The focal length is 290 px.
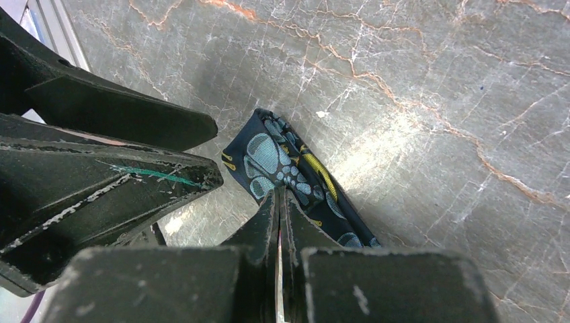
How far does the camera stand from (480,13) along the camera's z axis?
0.118m

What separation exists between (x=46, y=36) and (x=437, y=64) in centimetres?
46.6

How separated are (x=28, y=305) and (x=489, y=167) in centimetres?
52.8

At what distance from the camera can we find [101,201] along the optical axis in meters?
0.115

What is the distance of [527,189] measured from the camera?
0.108m

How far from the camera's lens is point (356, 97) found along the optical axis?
0.478 ft

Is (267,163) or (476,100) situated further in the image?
(267,163)

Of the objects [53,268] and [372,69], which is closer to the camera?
[53,268]

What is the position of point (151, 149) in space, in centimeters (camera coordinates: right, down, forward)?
(-5.4, -0.6, 12.0)

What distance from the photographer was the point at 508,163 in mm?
112

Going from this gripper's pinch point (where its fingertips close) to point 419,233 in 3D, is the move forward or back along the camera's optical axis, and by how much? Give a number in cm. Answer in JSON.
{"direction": "back", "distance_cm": 2.1}

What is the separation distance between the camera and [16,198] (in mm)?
105

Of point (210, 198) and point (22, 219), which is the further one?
point (210, 198)

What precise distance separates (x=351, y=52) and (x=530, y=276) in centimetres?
12.1

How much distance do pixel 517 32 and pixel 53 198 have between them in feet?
0.616

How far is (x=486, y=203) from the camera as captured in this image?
11.5 cm

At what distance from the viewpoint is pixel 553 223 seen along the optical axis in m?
0.104

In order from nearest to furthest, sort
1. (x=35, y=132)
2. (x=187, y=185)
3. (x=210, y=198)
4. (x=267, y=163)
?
(x=35, y=132) < (x=187, y=185) < (x=267, y=163) < (x=210, y=198)

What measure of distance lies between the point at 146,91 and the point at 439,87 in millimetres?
224

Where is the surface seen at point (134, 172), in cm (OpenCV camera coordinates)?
(-6.0, 0.4, 11.5)

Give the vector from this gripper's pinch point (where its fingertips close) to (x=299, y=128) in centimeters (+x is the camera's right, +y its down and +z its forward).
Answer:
(1.0, -3.6, 1.4)

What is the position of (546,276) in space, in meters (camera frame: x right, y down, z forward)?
(0.095, 0.041, 0.105)

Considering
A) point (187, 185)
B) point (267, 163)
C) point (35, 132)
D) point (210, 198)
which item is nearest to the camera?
point (35, 132)

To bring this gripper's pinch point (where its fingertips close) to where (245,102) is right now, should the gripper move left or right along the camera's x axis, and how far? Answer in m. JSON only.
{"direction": "left", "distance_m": 0.023}

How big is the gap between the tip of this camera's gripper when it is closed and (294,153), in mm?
23

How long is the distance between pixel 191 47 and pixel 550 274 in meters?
0.237

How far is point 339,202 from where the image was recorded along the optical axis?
0.144 m
